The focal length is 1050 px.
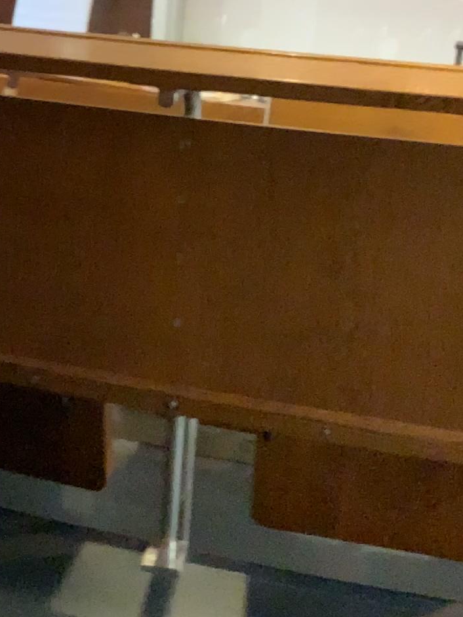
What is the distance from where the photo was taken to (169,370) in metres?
1.55

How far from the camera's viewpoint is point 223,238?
1.45 meters

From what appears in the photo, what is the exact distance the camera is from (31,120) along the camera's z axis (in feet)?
4.71

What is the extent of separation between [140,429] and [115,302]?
1.67ft

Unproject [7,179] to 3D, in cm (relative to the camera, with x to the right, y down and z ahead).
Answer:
(-32, -19, 149)

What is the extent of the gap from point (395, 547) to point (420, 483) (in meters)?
0.16

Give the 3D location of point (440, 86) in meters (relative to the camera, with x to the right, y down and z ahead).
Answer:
(0.24, -0.25, 1.20)

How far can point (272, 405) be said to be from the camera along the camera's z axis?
1531 millimetres

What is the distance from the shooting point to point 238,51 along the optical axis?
1293 mm

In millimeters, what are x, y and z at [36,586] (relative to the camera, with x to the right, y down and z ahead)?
(-279, 395, 1540)

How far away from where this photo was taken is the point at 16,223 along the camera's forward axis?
4.96 feet

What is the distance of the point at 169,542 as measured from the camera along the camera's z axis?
1.67 metres

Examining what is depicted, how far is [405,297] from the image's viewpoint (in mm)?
1442

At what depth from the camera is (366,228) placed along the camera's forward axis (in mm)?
1410
